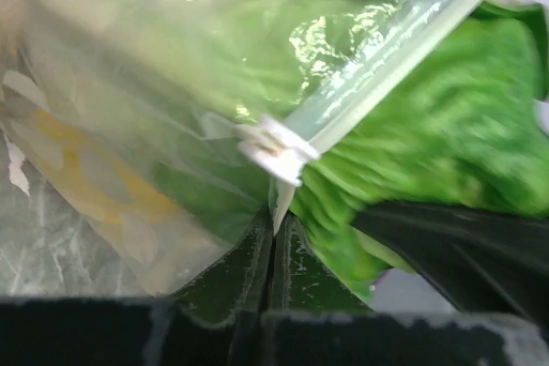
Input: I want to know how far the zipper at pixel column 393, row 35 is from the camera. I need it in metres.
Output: 0.113 metres
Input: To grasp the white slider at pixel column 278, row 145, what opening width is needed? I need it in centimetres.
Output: 1.1 centimetres
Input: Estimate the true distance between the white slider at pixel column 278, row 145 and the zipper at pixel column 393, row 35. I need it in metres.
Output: 0.039 metres
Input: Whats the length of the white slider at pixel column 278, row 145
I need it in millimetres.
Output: 18 millimetres
